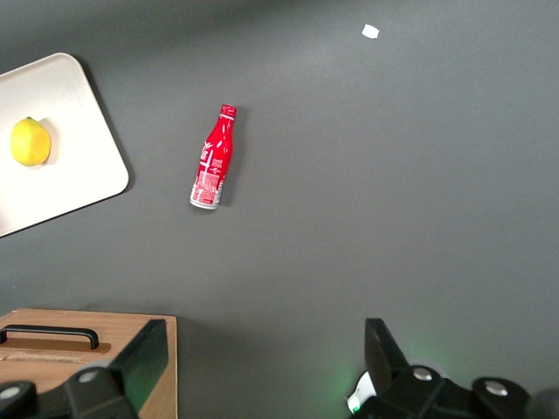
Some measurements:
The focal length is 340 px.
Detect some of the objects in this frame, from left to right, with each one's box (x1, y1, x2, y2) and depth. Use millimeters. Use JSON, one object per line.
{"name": "white tray", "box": [0, 53, 128, 237], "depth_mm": 627}
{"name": "wooden box", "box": [0, 309, 177, 419], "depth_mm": 509}
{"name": "yellow lemon", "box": [10, 117, 51, 167], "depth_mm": 576}
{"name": "red bottle", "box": [190, 105, 237, 210], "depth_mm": 592}
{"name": "white paper scrap", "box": [362, 24, 380, 39], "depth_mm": 595}

